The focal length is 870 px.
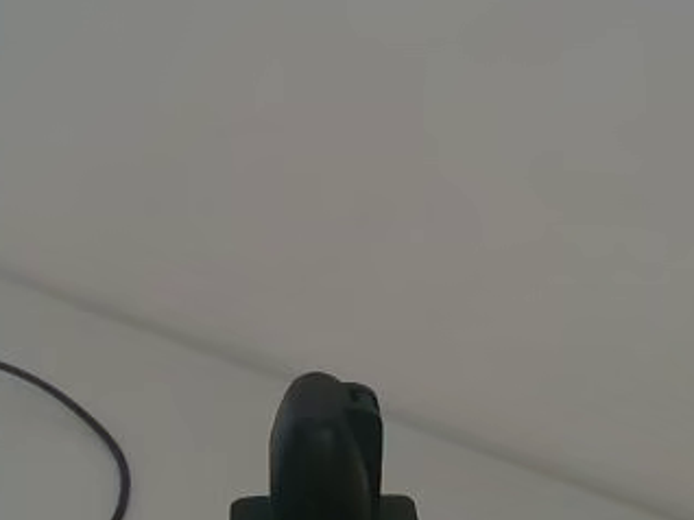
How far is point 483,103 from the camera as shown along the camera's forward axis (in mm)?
483

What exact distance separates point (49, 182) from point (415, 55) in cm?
30.1

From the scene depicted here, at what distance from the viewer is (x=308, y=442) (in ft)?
0.489

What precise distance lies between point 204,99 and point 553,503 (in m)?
0.326

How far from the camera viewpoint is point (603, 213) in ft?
1.554

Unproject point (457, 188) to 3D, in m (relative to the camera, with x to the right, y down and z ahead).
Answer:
(0.062, -0.039, 0.503)

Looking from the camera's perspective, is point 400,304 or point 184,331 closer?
point 400,304

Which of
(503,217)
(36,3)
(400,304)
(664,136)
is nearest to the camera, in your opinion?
(664,136)

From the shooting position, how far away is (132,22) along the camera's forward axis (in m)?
0.561

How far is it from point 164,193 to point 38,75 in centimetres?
12.7

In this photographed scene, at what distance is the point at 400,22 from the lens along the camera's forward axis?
489 millimetres

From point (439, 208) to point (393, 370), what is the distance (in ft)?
0.368

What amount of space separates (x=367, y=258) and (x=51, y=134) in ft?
0.838

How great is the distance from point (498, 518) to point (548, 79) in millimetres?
236

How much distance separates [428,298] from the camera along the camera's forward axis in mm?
531

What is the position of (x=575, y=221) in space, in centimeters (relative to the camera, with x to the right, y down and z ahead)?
(12.3, -2.0, 48.1)

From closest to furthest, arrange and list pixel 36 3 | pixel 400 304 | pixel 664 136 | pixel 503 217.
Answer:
pixel 664 136
pixel 503 217
pixel 400 304
pixel 36 3

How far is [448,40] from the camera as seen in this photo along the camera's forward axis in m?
0.481

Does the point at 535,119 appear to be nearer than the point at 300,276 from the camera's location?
Yes

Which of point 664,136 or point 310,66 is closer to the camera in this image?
point 664,136

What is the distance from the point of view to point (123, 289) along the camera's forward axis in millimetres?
635

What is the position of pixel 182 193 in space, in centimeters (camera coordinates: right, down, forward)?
(-11.2, -4.5, 58.6)

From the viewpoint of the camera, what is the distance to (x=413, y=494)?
1.574 ft
